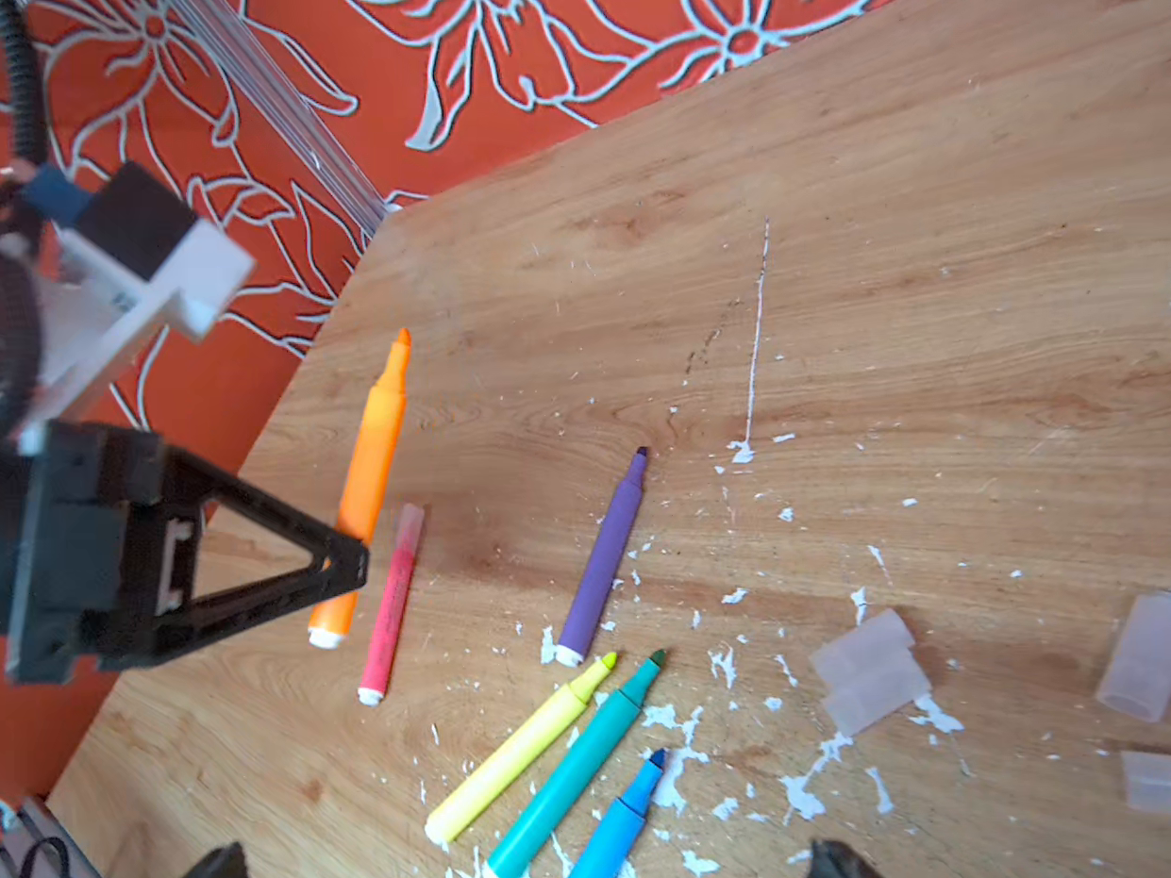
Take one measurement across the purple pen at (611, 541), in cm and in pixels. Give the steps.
Physical size ≈ 12.4 cm
Endpoints: (566, 665), (646, 447)
Apparent size = √((646 − 566)² + (665 − 447)²) = 232 px
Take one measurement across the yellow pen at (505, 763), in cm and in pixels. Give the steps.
Physical size ≈ 12.3 cm
Endpoints: (430, 838), (616, 654)
Apparent size = √((616 − 430)² + (838 − 654)²) = 262 px
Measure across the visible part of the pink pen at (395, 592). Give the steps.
Physical size ≈ 13.5 cm
Endpoints: (369, 706), (416, 505)
Apparent size = √((416 − 369)² + (706 − 505)²) = 206 px
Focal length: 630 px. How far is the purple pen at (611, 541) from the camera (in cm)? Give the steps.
Distance = focal length × physical size ÷ apparent size = 630 × 12.4 ÷ 232 = 33.7 cm
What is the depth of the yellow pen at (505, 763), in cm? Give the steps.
Distance = focal length × physical size ÷ apparent size = 630 × 12.3 ÷ 262 = 29.6 cm
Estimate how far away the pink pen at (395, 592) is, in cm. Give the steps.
Distance = focal length × physical size ÷ apparent size = 630 × 13.5 ÷ 206 = 41.3 cm
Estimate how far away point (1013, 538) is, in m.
0.245
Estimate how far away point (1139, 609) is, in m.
0.206
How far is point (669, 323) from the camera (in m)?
0.419
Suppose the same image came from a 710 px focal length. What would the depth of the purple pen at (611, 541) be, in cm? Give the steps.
Distance = focal length × physical size ÷ apparent size = 710 × 12.4 ÷ 232 = 37.9 cm
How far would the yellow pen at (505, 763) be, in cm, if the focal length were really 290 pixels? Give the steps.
Distance = focal length × physical size ÷ apparent size = 290 × 12.3 ÷ 262 = 13.6 cm
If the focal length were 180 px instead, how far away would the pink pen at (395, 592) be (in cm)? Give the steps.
Distance = focal length × physical size ÷ apparent size = 180 × 13.5 ÷ 206 = 11.8 cm
